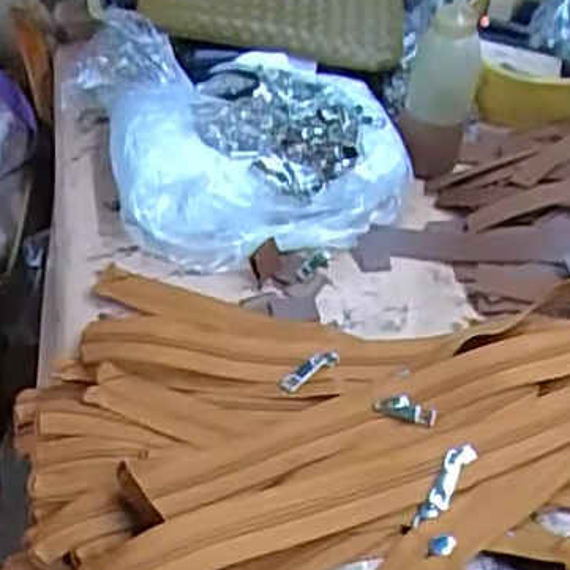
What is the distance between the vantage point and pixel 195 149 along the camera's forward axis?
611 mm

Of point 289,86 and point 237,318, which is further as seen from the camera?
point 289,86

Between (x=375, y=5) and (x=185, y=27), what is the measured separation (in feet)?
0.497

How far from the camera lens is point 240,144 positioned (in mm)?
618

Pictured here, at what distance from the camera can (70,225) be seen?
618mm

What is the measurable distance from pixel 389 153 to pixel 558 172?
115 millimetres

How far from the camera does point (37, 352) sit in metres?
0.745

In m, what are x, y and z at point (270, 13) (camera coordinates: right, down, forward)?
(-0.011, -0.206, 0.686)

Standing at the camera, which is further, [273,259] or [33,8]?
[33,8]

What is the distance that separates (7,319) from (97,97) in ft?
0.664

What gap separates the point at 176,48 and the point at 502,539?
0.430 m

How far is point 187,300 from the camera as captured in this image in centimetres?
57.3

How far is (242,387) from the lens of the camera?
530mm

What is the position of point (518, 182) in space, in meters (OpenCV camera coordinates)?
(0.165, -0.072, 0.643)

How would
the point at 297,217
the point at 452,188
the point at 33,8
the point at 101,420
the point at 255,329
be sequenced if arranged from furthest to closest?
the point at 33,8 > the point at 452,188 > the point at 297,217 > the point at 255,329 > the point at 101,420

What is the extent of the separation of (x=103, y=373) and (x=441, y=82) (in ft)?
1.062

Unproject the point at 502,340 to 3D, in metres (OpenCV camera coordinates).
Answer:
(0.126, 0.032, 0.526)

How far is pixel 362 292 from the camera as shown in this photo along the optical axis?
0.602m

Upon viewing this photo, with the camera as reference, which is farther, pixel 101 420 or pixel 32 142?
pixel 32 142

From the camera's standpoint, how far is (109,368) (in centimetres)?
52.1

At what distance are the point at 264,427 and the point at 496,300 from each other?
0.190 metres

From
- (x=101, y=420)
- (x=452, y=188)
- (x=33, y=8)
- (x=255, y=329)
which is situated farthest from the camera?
(x=33, y=8)

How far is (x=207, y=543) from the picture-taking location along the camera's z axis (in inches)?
16.83
